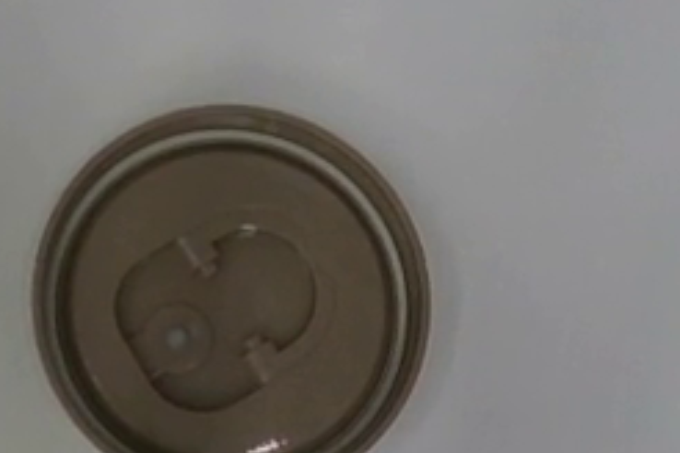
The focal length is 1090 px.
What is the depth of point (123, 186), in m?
0.325
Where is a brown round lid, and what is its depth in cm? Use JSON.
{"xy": [230, 266], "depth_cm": 33.0}
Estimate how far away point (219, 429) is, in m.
0.322
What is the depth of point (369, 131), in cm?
34.7
